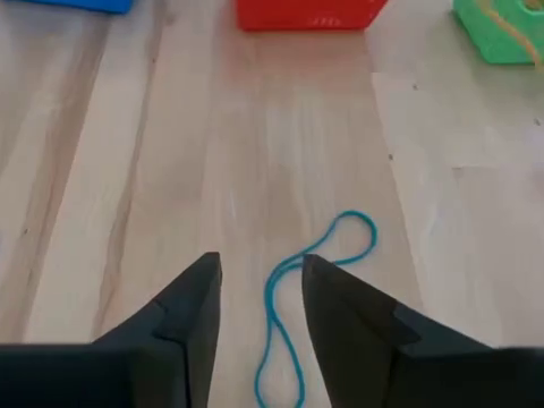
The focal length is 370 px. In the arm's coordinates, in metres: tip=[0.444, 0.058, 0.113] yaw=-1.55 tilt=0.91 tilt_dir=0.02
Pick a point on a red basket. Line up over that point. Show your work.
Red basket: at (263, 17)
Going straight down, the gripper lands at: (245, 346)
Offset right in the image ≈ 0.020 m
Offset up in the image ≈ 0.273 m
Image right, in the arm's axes = (cos(yaw), sin(yaw)) = (cos(-1.55), sin(-1.55)) = (0.021, -1.000)
Image up, in the arm's axes = (-sin(yaw), cos(yaw)) = (1.000, 0.021)
Move = offset right · image right + offset up · image up = 0.020 · (0.021, -1.000) + 0.273 · (1.000, 0.021) = (0.273, -0.014) m
Target = tip + move = (0.444, 0.058) + (0.273, -0.014) = (0.717, 0.044) m
Length of the move = √(0.273² + (-0.014)²) = 0.273 m
Lined up before the move (within 0.02 m)? 0.273 ≥ 0.02, so no
